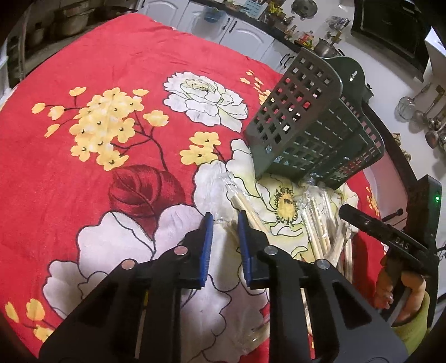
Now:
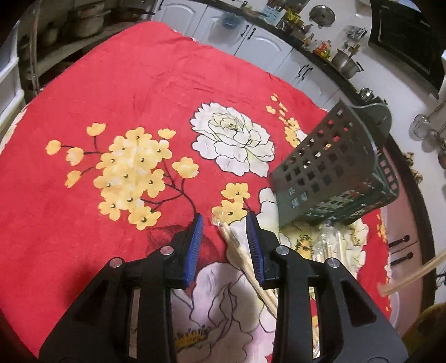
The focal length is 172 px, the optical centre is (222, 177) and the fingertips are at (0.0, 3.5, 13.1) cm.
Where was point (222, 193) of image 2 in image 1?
[190, 139]
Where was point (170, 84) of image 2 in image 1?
[147, 59]
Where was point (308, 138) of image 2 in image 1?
[277, 88]
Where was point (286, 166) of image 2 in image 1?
[258, 118]
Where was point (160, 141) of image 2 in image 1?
[134, 97]
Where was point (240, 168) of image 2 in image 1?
[210, 120]
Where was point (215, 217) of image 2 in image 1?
[182, 158]
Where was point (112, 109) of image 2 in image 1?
[92, 77]
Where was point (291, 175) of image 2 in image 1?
[263, 125]
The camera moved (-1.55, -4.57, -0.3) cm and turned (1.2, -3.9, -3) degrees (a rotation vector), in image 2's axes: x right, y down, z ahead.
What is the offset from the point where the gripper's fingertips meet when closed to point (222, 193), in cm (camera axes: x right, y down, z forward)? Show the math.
Match in image 1: (190, 139)
Lens distortion: small
With the camera's turn undone = (190, 139) rotated by (-1.2, 3.9, 3) degrees = (204, 142)
Parallax in y = 142 - 193 = -51 px
Pixels from centre = 142 - 177 = -35 px
Depth = (focal length · move down - pixels from centre · move ahead) / parallax = (172 · (-4.57) - (-35) · (-0.3)) / (-51) = (-786.04 - 10.5) / (-51) = -796.54 / (-51) = 15.6 cm
Right of the camera = (x - centre x) · depth / focal length = (222 - 222) · 15.6 / 172 = 0.0 cm
Down from the camera = (y - centre y) · depth / focal length = (193 - 177) · 15.6 / 172 = 1.5 cm
From the fingertips = (right, down, depth) - fingertips = (0.0, 1.5, 15.6) - (0.0, 3.5, 13.1) = (0.0, -2.0, 2.5) cm
If I closed now, would that point be between the fingertips? no
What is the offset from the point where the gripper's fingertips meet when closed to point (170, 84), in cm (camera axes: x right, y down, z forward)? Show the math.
Match in image 1: (147, 59)
Lens distortion: too large to triangulate
Depth ≈ 19.8 cm
Right of the camera ≈ -7.0 cm
Down from the camera ≈ -12.4 cm
From the fingertips = (right, down, depth) - fingertips = (-7.0, -12.4, 19.8) - (0.0, 3.5, 13.1) = (-7.0, -15.9, 6.7) cm
If I closed now, would that point be between the fingertips? no
